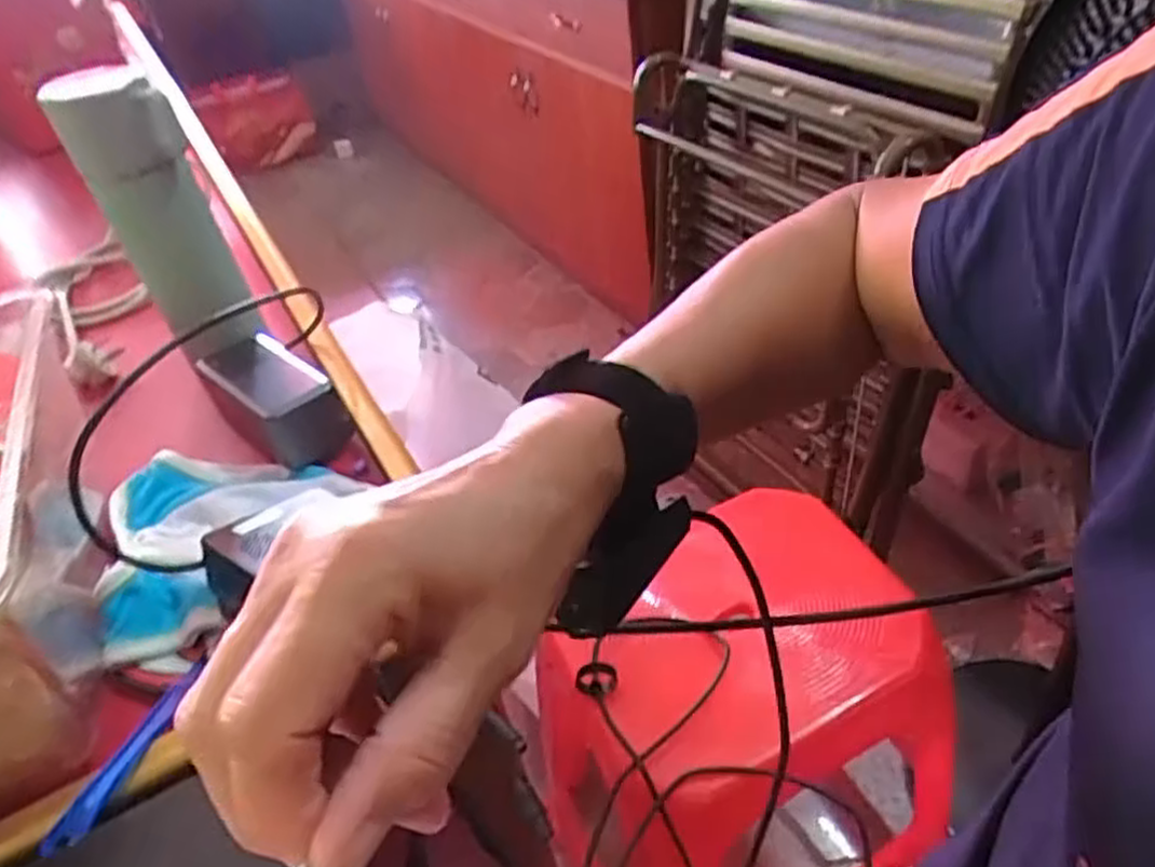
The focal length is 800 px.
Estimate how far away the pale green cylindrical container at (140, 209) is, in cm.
60.7
